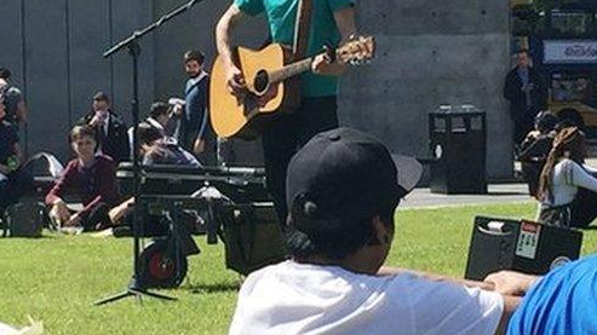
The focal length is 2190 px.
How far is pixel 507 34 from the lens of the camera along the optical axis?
114 feet

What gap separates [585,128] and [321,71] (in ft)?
144

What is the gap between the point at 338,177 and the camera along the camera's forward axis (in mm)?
4438

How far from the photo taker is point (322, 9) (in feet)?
34.7

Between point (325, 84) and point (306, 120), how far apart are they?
20 cm

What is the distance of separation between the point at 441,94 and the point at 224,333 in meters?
23.8

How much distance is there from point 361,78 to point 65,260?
17.5m

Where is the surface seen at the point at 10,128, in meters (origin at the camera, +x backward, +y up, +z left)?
(-25.52, 0.45, 3.35)

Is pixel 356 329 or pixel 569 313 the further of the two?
pixel 356 329

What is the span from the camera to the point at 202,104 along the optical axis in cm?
2617

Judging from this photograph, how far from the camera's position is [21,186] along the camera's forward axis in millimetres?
23477

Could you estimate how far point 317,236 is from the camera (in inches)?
177

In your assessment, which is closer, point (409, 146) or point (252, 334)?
point (252, 334)

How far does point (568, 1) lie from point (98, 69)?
27166 mm

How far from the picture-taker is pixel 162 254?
13850 millimetres

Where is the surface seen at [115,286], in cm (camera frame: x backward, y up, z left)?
(-1456, -79, 121)

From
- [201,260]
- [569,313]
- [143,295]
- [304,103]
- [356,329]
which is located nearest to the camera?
[569,313]

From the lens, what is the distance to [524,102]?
3400cm

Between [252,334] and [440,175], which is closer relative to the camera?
[252,334]

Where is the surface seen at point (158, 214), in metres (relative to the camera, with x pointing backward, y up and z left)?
(-14.56, -0.31, 0.93)

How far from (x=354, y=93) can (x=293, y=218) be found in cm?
2990

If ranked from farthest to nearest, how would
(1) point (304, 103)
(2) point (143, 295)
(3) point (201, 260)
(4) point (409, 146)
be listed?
1. (4) point (409, 146)
2. (3) point (201, 260)
3. (2) point (143, 295)
4. (1) point (304, 103)

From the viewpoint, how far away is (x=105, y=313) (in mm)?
12478
